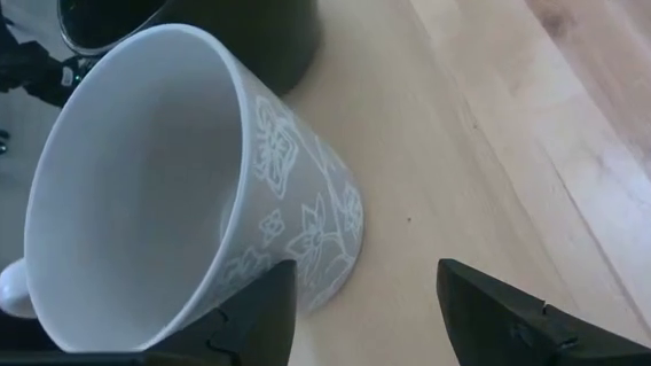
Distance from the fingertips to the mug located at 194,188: 96 millimetres.
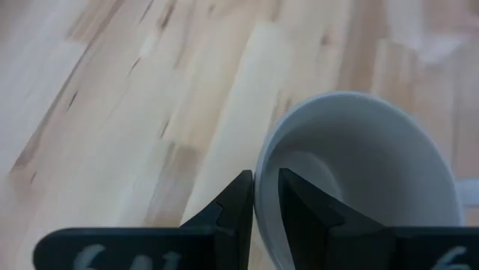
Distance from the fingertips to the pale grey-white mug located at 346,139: 65 millimetres.
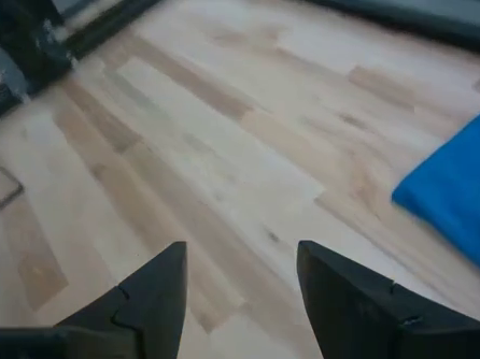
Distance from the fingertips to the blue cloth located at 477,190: 272 millimetres.
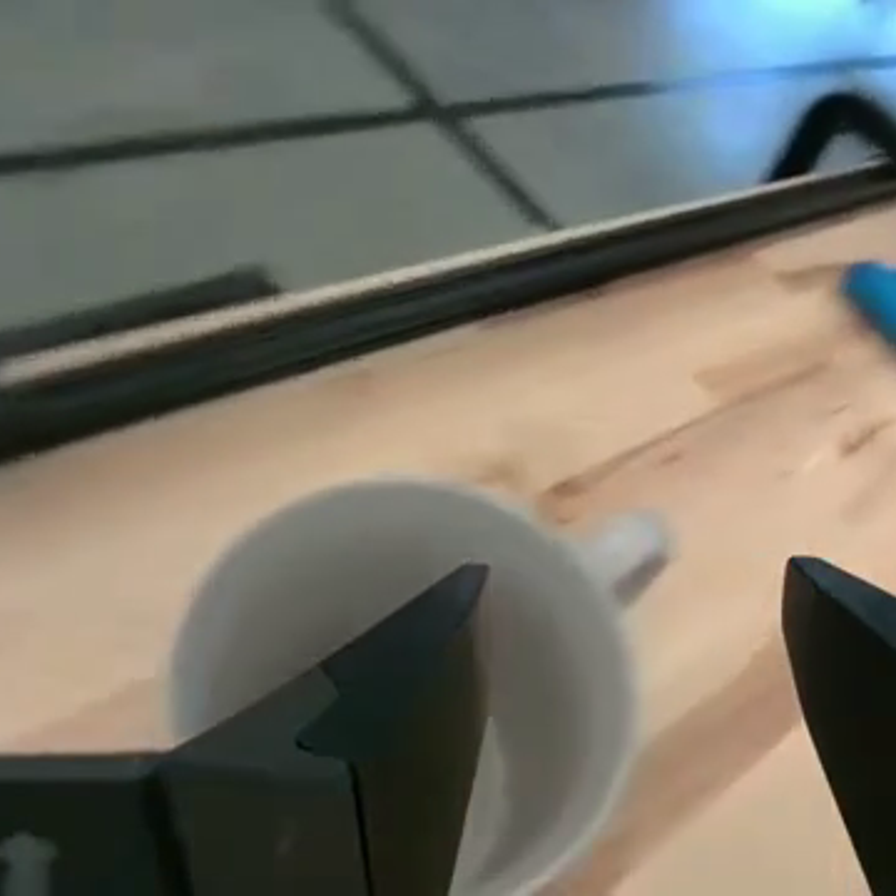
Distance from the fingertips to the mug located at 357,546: 104 millimetres.
